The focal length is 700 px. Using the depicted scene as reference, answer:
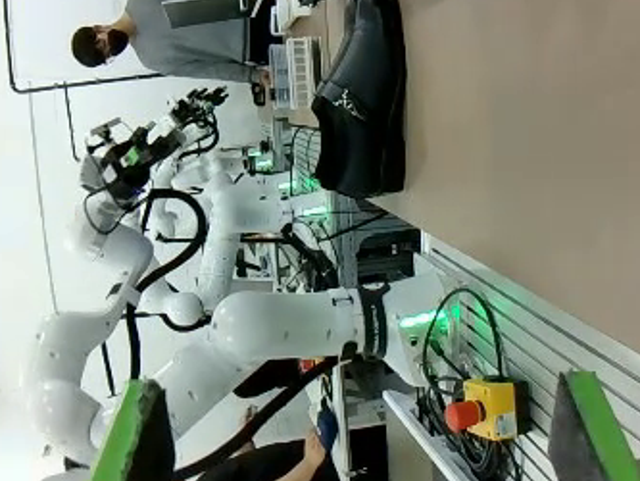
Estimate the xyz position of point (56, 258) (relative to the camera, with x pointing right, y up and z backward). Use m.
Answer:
(-1.831, -0.141, -4.615)

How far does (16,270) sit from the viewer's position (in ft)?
14.911

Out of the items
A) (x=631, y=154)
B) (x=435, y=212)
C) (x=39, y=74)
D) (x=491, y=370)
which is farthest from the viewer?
(x=39, y=74)

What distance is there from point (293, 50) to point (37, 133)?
283.8 centimetres

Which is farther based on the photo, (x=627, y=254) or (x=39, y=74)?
(x=39, y=74)

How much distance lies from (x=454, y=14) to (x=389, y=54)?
0.580ft

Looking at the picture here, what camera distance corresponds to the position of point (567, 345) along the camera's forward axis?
76.5 cm

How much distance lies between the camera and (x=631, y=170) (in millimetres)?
384

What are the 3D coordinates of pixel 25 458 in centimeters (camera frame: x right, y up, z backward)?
(-196.7, -147.7, -423.8)

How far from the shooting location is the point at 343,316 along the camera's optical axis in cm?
111.7

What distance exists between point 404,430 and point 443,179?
0.729m

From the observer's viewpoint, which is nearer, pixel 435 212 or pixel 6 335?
pixel 435 212

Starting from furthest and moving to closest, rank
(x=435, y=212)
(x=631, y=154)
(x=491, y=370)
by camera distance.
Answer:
(x=491, y=370) → (x=435, y=212) → (x=631, y=154)

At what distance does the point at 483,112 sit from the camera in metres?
0.601

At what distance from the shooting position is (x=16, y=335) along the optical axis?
457.1 cm

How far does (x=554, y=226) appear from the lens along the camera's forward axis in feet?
1.609

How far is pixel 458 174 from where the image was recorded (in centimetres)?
68.2

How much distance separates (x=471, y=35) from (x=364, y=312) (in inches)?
23.93

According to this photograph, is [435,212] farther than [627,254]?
Yes

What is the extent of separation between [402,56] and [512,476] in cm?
60.0

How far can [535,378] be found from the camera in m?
0.856

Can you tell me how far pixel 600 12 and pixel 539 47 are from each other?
90 millimetres

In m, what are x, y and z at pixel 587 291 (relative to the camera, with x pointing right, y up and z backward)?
(0.182, -0.036, -0.451)
